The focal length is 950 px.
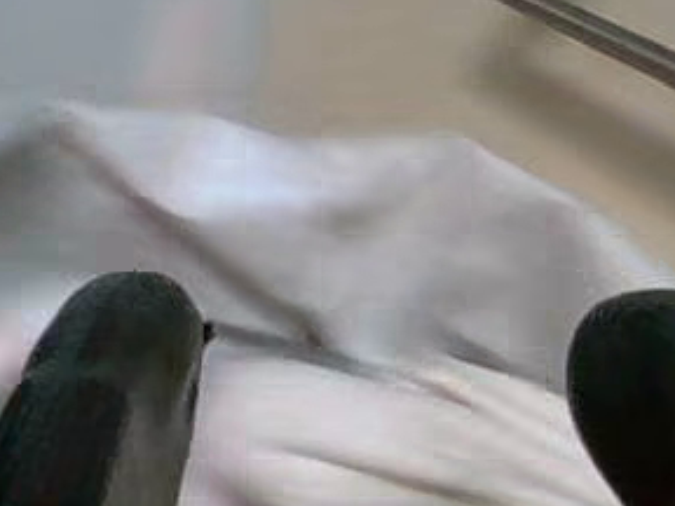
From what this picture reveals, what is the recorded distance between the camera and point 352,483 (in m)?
0.23

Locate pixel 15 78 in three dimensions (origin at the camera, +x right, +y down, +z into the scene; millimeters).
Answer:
(-175, -94, 511)

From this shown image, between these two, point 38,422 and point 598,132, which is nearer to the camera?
point 38,422

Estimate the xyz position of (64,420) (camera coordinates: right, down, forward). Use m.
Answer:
(-0.020, 0.012, 0.069)

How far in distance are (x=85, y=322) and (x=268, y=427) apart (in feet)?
0.51

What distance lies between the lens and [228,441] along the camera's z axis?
238 mm

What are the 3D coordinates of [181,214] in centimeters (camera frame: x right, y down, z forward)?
(-5.7, -1.4, 34.6)

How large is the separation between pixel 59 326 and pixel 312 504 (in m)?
0.15

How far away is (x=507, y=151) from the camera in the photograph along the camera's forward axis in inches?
14.45

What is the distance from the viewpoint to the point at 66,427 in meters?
0.07

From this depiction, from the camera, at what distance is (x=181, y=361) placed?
0.314 ft

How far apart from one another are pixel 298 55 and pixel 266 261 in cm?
18.7

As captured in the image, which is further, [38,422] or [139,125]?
[139,125]

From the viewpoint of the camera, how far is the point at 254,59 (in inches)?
22.15

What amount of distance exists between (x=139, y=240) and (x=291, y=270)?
6.0 centimetres

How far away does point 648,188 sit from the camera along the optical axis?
307mm

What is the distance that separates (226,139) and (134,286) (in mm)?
256

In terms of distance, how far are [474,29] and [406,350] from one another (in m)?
0.13

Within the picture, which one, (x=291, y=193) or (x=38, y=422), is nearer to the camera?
(x=38, y=422)

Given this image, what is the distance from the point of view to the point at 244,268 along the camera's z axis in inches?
14.22

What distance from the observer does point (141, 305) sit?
3.68 inches
